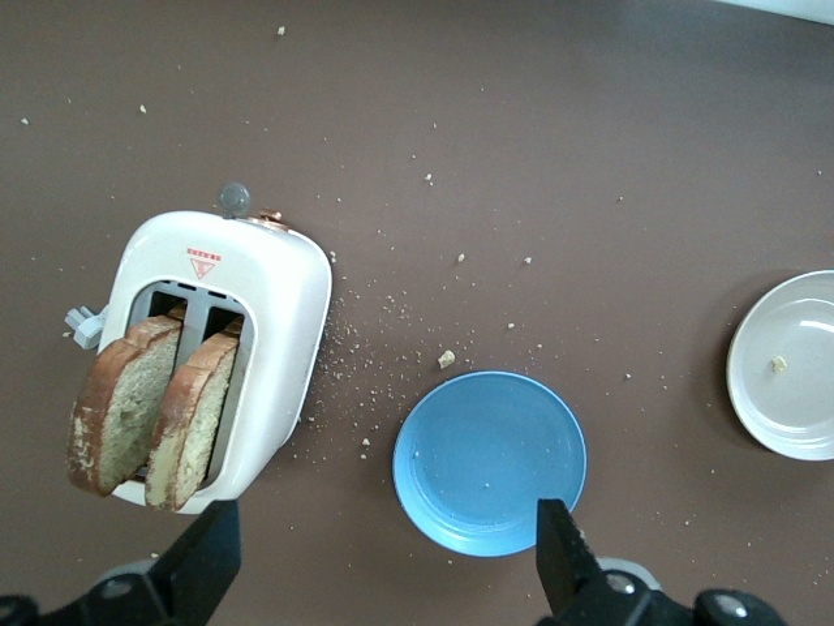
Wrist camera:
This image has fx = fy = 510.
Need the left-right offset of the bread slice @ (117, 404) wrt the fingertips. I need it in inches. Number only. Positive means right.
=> -7
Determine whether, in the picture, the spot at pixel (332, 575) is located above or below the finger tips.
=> below
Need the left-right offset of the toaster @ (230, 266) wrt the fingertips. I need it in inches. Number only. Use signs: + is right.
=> -5
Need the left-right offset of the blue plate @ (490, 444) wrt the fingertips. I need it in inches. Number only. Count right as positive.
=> +3
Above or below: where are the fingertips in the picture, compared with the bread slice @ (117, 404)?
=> below
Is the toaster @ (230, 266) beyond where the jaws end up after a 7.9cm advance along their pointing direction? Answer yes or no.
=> yes
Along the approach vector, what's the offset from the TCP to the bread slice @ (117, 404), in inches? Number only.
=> 5
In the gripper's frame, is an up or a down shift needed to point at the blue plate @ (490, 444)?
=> down
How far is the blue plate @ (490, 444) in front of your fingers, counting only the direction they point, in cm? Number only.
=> 36
